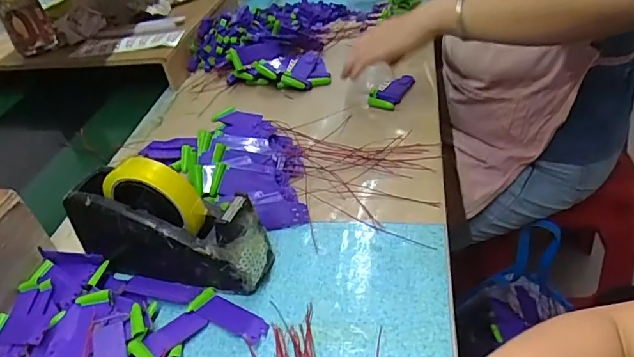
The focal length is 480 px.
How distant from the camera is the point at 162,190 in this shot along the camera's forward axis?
424mm

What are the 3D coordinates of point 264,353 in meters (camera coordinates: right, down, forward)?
(-0.043, 0.145, 0.396)

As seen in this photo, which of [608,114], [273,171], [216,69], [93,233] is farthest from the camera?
[216,69]

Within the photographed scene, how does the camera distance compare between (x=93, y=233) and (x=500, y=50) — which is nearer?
(x=93, y=233)

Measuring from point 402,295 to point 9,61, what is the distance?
2.723ft

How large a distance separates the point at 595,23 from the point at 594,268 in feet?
2.93

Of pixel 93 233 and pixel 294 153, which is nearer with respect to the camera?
pixel 93 233

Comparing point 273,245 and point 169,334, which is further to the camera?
point 273,245

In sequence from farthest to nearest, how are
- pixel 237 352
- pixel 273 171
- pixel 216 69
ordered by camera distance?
pixel 216 69, pixel 273 171, pixel 237 352

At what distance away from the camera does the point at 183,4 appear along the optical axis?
97.6 cm

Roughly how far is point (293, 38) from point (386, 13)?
16.6 centimetres

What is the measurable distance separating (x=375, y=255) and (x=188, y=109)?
16.92 inches

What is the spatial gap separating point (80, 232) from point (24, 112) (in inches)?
22.75

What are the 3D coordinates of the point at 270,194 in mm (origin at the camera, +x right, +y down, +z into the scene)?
(-50, 18, 519)

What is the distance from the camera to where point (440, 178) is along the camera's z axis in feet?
1.77

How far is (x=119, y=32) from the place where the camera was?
885 mm

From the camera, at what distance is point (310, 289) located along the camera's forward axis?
44.6cm

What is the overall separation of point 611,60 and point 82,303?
28.70 inches

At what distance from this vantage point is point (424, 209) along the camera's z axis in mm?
509

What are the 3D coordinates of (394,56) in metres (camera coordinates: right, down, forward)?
(0.105, -0.165, 0.650)

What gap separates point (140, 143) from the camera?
0.67 m

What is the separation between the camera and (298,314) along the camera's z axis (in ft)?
1.40

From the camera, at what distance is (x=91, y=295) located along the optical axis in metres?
0.44
